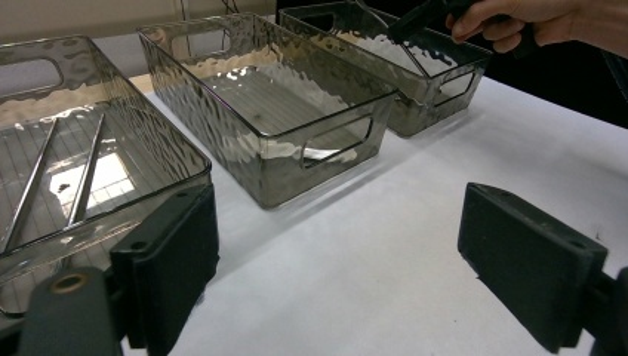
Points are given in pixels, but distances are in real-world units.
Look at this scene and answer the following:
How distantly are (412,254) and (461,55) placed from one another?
31.3 cm

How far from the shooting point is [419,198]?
30.5 cm

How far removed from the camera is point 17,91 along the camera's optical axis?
0.319 m

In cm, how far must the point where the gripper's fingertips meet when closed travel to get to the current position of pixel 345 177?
20.5

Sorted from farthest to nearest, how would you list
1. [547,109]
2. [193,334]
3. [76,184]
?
[547,109], [76,184], [193,334]

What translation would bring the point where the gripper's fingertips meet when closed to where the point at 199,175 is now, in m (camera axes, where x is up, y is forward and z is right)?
(0.009, 0.077, -0.078)

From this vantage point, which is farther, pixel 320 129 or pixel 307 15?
pixel 307 15

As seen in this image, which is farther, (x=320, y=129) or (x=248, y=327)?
(x=320, y=129)

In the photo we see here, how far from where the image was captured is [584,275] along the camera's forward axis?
0.064 m

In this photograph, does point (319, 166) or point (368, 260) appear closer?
point (368, 260)

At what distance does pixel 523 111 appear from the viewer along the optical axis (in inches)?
18.18

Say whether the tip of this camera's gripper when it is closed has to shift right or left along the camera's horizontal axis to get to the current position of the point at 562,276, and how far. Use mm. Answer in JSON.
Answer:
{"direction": "right", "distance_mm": 42}

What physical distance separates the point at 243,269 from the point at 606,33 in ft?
1.185

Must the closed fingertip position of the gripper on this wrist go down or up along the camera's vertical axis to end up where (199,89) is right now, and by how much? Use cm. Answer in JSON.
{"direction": "up", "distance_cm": 8.6}

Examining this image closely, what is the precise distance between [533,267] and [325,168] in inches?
8.84

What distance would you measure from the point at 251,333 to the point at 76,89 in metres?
0.328

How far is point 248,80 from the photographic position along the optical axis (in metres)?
0.449

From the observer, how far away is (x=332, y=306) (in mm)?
217

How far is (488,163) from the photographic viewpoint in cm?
35.7

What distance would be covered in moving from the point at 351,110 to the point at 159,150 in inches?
6.58

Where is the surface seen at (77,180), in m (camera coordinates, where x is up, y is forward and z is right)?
(-0.002, 0.277, -0.206)

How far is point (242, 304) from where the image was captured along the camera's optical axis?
21.2 cm

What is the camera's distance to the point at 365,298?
22.3cm

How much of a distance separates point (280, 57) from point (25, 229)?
0.323 meters

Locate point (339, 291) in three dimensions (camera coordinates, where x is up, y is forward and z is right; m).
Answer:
(-0.079, 0.226, 0.018)

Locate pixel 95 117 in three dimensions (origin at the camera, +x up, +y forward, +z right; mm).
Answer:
(66, 347, -238)

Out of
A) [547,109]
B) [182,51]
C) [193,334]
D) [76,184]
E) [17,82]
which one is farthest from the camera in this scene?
[547,109]
